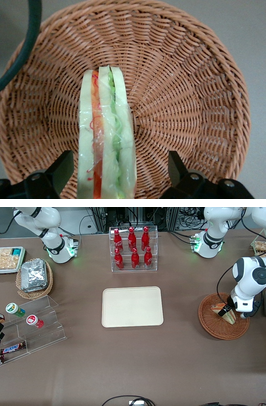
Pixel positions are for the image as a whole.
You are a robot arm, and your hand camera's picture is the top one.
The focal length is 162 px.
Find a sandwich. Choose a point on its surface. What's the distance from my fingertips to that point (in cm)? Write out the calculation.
Where the fingertips would meet: at (122, 153), depth ≈ 16.3 cm
Sandwich: at (106, 124), depth ≈ 14.8 cm
Forward = object depth - fingertip depth = 14.8 - 16.3 = -1.5 cm
Right of the fingertips ≈ -1.3 cm
Down from the fingertips ≈ -3.1 cm
Distance = sqrt(forward^2 + right^2 + down^2) = sqrt((-1.5)^2 + (-1.3)^2 + (-3.1)^2) = 3.7 cm
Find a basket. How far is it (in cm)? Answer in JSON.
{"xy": [186, 83], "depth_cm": 21.9}
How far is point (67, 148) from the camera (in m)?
0.227
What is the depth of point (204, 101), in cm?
21.7
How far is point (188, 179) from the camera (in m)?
0.103
